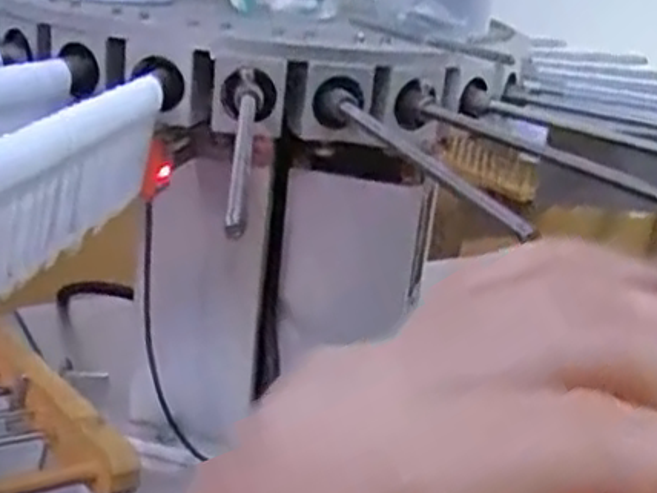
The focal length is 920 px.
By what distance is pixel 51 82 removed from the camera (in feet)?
1.674

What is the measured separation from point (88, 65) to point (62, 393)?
19.4 cm

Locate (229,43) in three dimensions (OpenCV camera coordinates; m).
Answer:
(-0.058, -0.119, 0.541)

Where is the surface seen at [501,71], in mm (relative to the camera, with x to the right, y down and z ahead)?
(115, -117, 611)

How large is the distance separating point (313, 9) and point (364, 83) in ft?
0.368

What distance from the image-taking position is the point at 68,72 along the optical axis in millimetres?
516

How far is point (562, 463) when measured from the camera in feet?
0.405

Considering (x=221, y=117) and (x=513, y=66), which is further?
(x=513, y=66)

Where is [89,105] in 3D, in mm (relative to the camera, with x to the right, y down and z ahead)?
(-111, -66, 427)

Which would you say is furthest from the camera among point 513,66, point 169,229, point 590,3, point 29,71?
point 590,3

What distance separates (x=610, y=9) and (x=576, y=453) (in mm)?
1108

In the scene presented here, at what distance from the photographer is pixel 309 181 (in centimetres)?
68.2

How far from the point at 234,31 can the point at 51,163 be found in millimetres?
180

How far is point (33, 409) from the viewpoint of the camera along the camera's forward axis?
54.1 centimetres

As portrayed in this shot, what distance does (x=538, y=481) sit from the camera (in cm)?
12.3

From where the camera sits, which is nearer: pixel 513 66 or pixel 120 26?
pixel 120 26

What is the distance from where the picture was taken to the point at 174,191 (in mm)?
655

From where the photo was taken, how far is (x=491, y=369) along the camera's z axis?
0.136m

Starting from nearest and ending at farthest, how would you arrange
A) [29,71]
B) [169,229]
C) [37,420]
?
1. [29,71]
2. [37,420]
3. [169,229]

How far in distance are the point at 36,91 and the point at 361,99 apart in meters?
0.182

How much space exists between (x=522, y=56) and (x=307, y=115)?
19.1cm

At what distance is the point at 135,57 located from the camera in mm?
549

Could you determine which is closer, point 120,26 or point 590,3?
point 120,26
